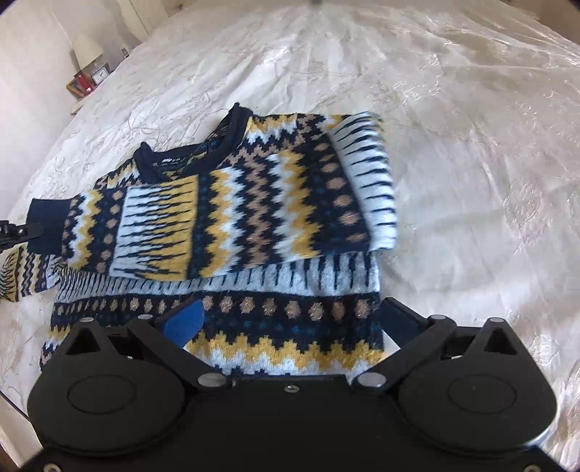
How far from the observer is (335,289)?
18.4 centimetres

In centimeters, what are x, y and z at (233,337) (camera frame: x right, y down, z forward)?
(-4.4, 7.2, 18.3)

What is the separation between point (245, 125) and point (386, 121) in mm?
156

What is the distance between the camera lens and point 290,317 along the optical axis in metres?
0.184

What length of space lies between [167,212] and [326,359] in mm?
207

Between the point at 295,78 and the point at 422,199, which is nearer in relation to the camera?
the point at 422,199

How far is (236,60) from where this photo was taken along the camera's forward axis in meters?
0.461

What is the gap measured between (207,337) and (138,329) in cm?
12.0

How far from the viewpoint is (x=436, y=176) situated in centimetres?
19.6

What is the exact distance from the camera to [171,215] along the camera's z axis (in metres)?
0.253

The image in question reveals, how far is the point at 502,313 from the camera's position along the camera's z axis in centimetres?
13.1

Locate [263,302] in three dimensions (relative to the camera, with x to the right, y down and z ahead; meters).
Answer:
(-0.022, 0.046, 0.192)

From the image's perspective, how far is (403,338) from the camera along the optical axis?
10.0 centimetres

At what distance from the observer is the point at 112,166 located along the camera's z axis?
14.24 inches

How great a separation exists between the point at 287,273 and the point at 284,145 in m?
0.143

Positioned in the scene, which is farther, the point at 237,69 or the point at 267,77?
the point at 237,69

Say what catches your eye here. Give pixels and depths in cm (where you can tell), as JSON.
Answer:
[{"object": "cuff", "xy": [45, 224]}, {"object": "small knitted sweater", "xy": [254, 224], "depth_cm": 22.2}]

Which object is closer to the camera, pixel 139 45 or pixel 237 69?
pixel 237 69
